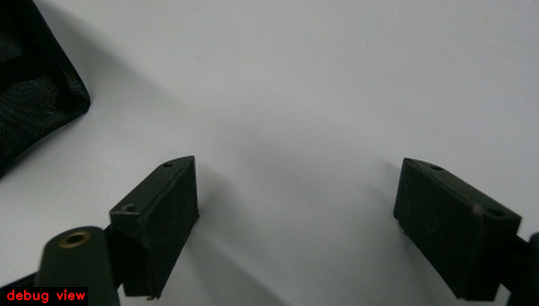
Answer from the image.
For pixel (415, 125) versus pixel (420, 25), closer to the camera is pixel (415, 125).
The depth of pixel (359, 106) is 132 millimetres.
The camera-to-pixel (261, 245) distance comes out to 115 millimetres.
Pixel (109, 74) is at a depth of 141 millimetres.
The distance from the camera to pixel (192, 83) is 141 millimetres.
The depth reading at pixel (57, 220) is 119 millimetres.
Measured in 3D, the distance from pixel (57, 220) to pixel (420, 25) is 209 millimetres.
